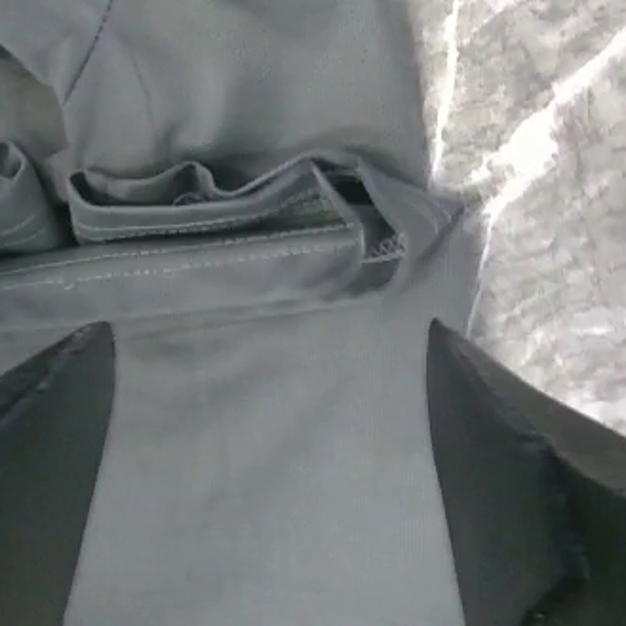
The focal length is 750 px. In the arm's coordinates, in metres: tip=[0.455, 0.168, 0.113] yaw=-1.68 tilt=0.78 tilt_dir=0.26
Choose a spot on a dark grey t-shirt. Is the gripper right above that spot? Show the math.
Dark grey t-shirt: pixel (240, 42)
Spot straight below the gripper: (361, 274)
Offset right in the image: about -0.043 m
Offset up in the image: about 0.068 m
Image right, in the arm's axes = (cos(yaw), sin(yaw)) = (cos(-1.68), sin(-1.68)) = (-0.109, -0.994)
Image up, in the arm's axes = (-sin(yaw), cos(yaw)) = (0.994, -0.109)
Move = offset right * image right + offset up * image up = -0.043 * (-0.109, -0.994) + 0.068 * (0.994, -0.109) = (0.072, 0.035) m
New position = tip + move = (0.455, 0.168) + (0.072, 0.035) = (0.527, 0.203) m
Length of the move = sqrt(0.072^2 + 0.035^2) = 0.080 m
Lined up (within 0.02 m)? 0.080 >= 0.02, so no
